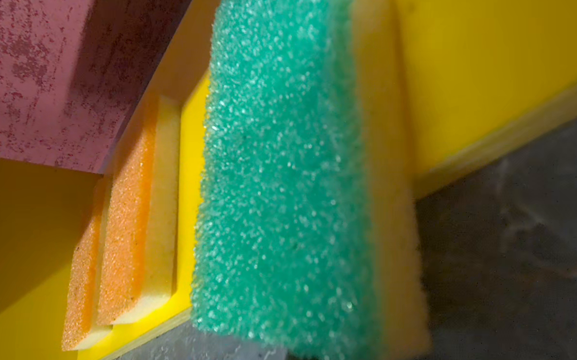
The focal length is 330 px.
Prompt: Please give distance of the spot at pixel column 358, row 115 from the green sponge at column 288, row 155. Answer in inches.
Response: 0.8 inches

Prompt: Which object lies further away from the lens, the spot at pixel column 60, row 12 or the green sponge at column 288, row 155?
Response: the spot at pixel column 60, row 12

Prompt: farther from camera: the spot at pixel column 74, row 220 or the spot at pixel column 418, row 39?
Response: the spot at pixel column 74, row 220

